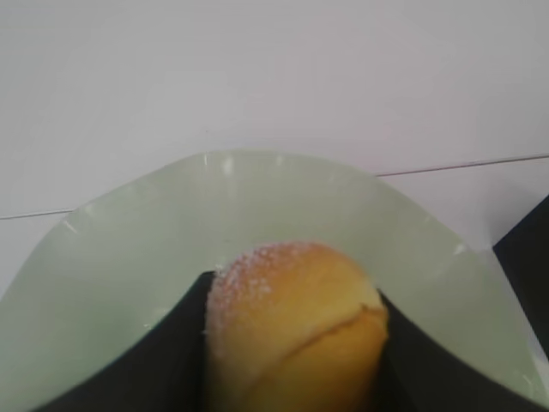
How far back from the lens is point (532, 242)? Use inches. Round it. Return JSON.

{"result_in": 9}

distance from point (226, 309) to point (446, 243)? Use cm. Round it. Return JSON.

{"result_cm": 14}

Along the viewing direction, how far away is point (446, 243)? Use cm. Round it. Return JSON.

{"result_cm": 19}

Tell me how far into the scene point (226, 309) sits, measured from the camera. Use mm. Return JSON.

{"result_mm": 89}

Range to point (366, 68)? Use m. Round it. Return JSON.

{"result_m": 0.34}

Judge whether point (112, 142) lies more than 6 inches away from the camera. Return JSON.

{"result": true}

